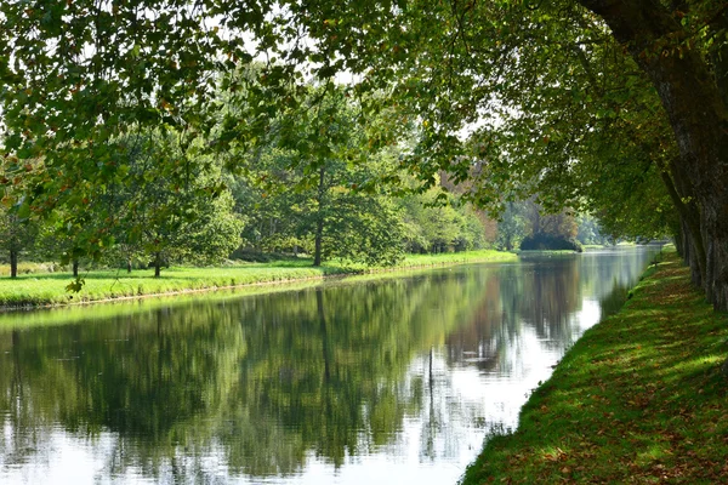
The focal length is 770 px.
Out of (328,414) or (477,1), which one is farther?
(328,414)

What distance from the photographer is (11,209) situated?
23.4 feet

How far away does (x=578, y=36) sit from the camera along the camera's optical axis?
18.0 meters

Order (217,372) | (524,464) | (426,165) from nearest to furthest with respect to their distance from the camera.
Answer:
(524,464)
(426,165)
(217,372)

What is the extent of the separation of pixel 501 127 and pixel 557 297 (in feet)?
94.9

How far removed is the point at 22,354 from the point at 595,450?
70.8 feet

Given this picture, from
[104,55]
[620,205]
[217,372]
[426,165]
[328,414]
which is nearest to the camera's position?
[104,55]

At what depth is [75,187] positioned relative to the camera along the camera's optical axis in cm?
761

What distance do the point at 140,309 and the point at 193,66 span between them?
109 ft

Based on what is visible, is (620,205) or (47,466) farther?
(620,205)

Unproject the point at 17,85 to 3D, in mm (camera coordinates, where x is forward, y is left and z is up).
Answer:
(7527, 3400, 1542)

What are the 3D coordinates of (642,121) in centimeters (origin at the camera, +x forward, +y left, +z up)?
(1825, -663, 287)

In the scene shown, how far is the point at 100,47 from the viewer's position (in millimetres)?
8070

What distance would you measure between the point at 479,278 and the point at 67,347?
41814 millimetres

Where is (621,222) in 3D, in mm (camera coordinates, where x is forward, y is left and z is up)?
(47875, -16095, 1250)

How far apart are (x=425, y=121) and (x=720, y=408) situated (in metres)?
6.86

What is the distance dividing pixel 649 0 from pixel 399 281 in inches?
2026

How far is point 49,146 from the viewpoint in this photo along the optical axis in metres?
7.49

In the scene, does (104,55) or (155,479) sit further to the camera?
(155,479)

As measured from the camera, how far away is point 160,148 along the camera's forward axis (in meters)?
9.81

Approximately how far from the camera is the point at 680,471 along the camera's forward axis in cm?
909

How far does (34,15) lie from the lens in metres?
7.27

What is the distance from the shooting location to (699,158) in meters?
9.41
